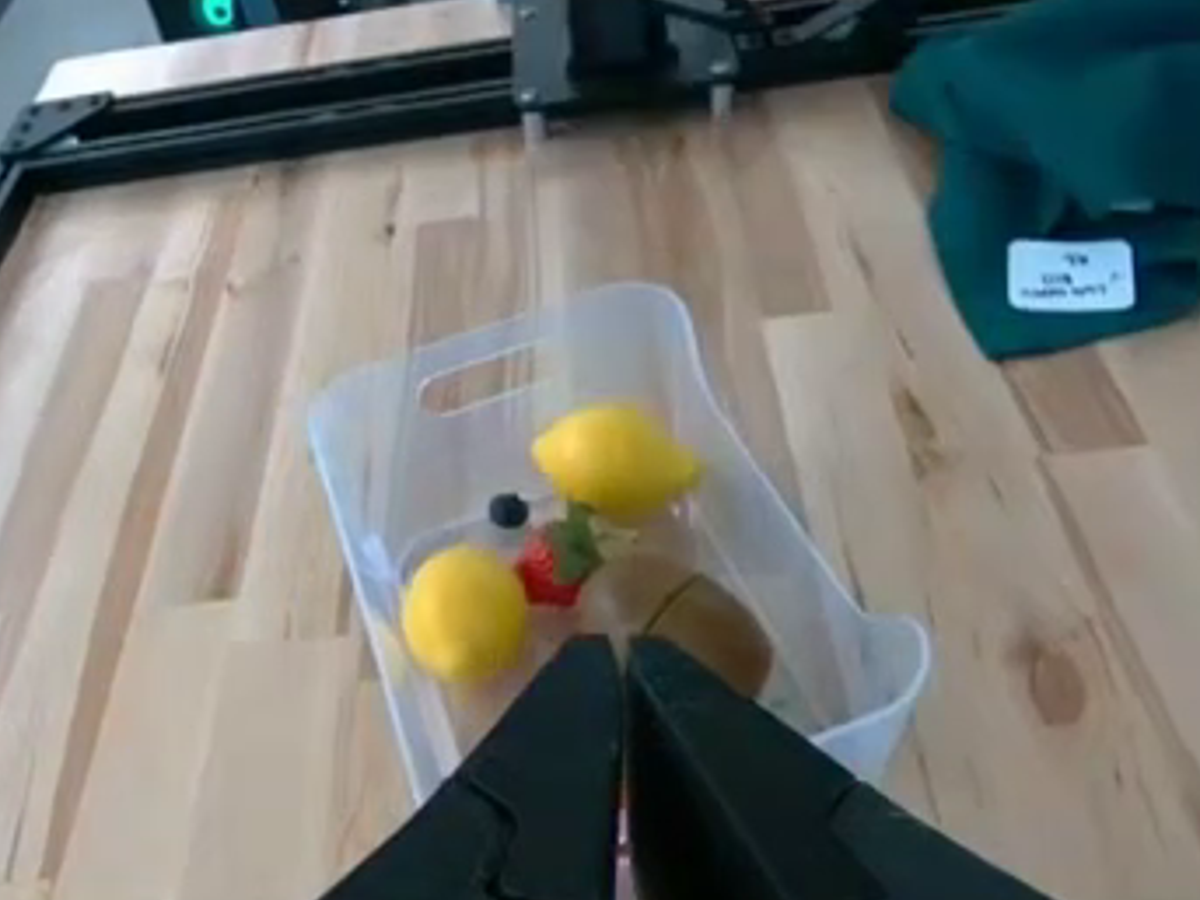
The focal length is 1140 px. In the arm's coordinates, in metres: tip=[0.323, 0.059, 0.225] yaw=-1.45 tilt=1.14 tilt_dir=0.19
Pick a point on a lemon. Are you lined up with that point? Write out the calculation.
Lemon: at (467, 593)
Spot straight below the gripper: below the picture
Error right in the picture ~ -0.063 m
Error up in the picture ~ 0.178 m
Picture right, in the arm's axes = (cos(yaw), sin(yaw)) = (cos(-1.45), sin(-1.45)) = (0.121, -0.993)
Picture up, in the arm's axes = (-sin(yaw), cos(yaw)) = (0.993, 0.121)
Move = error right * picture right + error up * picture up = -0.063 * (0.121, -0.993) + 0.178 * (0.993, 0.121) = (0.169, 0.084) m
Goal = tip + move = (0.323, 0.059) + (0.169, 0.084) = (0.492, 0.143) m
Distance to move = sqrt(0.169**2 + 0.084**2) = 0.189 m
Lined up (within 0.02 m)? 0.189 >= 0.02, so no
